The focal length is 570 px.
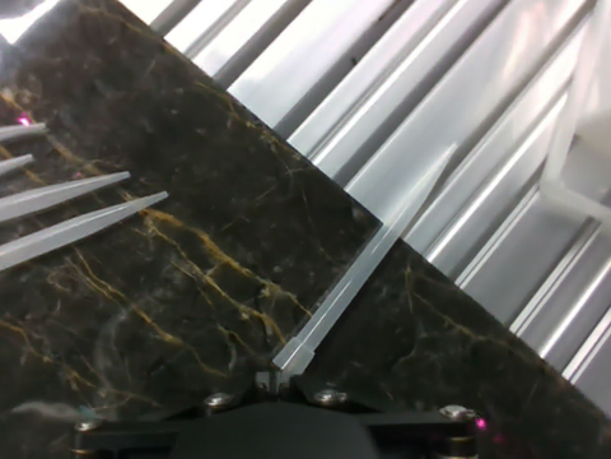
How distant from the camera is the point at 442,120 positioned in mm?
315

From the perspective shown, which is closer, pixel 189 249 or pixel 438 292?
pixel 189 249

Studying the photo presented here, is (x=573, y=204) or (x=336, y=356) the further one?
(x=573, y=204)

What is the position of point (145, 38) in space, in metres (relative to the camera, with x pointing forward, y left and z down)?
(0.282, 0.079, -0.094)

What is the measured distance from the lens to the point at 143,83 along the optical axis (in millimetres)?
280

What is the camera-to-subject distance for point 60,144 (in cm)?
26.9

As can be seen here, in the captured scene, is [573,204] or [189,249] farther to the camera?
[573,204]

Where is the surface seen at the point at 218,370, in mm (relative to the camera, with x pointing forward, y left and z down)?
(277, 42, 68)

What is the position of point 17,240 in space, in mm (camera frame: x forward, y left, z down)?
(260, 132, 5)

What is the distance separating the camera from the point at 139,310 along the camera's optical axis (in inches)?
10.67

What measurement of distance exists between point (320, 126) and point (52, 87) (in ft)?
0.434

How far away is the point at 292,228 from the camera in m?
0.290

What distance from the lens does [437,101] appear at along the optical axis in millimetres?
315

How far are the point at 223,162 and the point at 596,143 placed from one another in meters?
0.209

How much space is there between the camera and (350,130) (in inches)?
11.92

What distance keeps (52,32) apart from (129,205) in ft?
0.299

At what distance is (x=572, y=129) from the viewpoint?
32.5 cm

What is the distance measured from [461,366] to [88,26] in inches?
10.00

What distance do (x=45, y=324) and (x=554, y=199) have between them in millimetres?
272

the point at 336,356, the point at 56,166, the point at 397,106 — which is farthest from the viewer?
the point at 397,106

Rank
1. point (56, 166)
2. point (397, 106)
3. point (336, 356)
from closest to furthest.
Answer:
point (56, 166) → point (336, 356) → point (397, 106)

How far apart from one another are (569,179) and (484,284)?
7.9cm

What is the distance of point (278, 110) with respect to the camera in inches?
11.61
